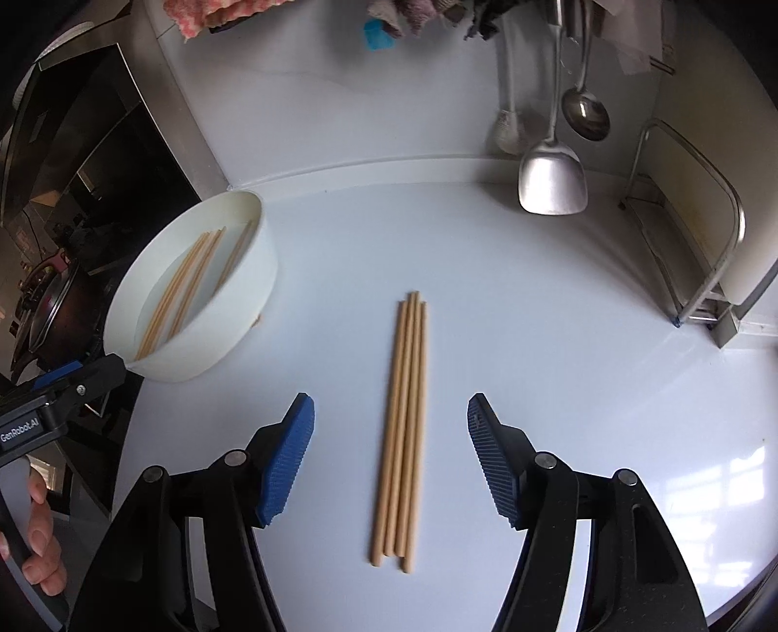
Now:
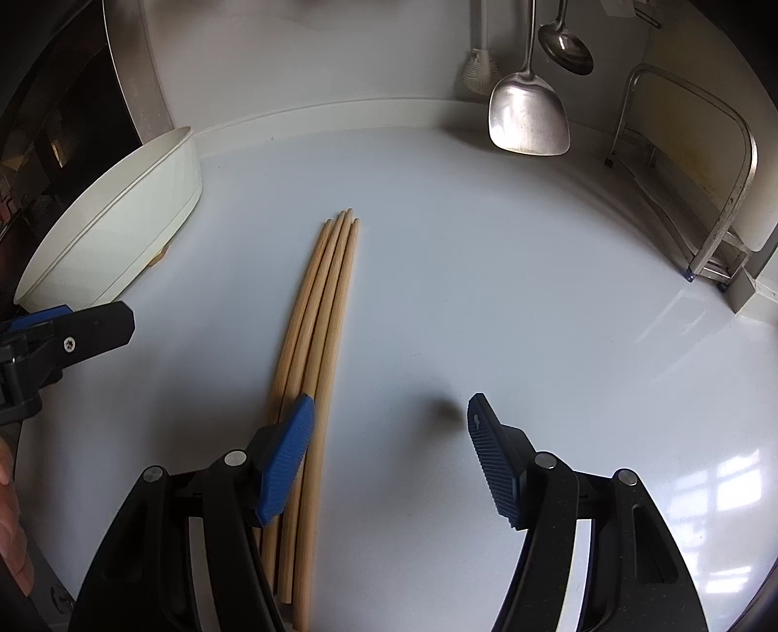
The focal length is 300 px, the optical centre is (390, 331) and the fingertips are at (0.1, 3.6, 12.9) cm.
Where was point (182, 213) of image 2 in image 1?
[268, 285]
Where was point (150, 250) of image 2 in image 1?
[251, 318]
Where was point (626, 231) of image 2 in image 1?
[627, 286]
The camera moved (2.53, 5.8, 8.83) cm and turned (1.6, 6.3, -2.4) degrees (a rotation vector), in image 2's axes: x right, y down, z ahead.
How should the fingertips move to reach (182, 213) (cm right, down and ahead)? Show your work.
Same point in image 1: (268, 285)
Lens distortion: too large to triangulate
Depth by eye ≈ 21.2 cm
Right of the camera ≈ -19.2 cm
Down from the camera ≈ -10.9 cm
From the fingertips = (right, down, depth) − fingertips = (-19.2, -10.9, 21.2) − (0.1, 3.6, 12.9) = (-19.3, -14.5, 8.3) cm
Between the fingers? no
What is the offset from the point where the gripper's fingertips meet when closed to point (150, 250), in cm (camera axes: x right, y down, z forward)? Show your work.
Same point in image 1: (251, 318)
Lens distortion: too large to triangulate
Depth by eye ≈ 18.9 cm
Right of the camera ≈ -20.5 cm
Down from the camera ≈ -6.9 cm
From the fingertips = (right, down, depth) − fingertips = (-20.5, -6.9, 18.9) − (0.1, 3.6, 12.9) = (-20.6, -10.5, 6.0) cm
Between the fingers? no
